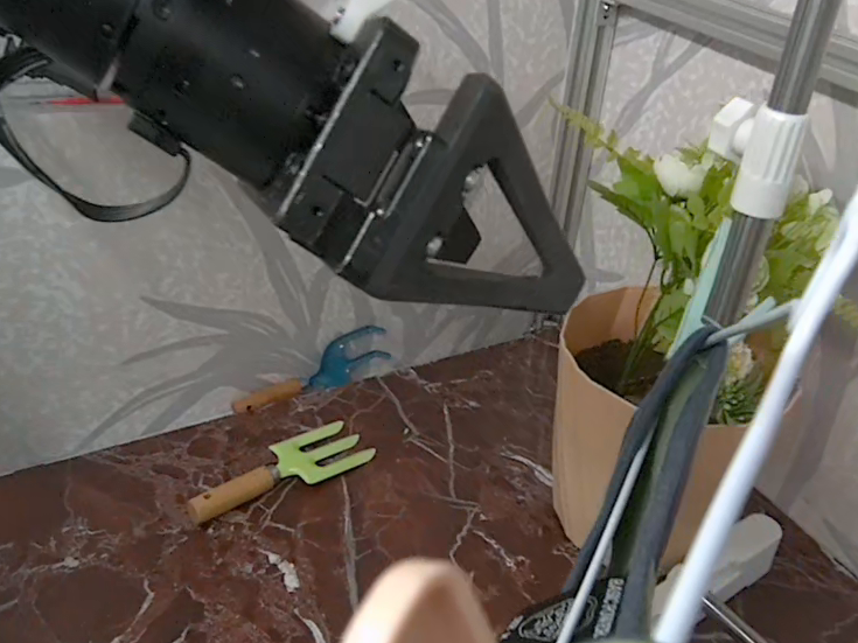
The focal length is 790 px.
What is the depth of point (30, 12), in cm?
22.0
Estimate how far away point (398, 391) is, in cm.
88.7
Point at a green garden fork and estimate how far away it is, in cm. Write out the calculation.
Position in the image: (314, 465)
Edges: (187, 503), (359, 440)
Apparent size = √((359 - 187)² + (503 - 440)²) = 183 px
Real size ≈ 18.1 cm
Depth = focal length · real size / apparent size = 790 · 18.1 / 183 = 78.1 cm
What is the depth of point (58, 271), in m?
0.74
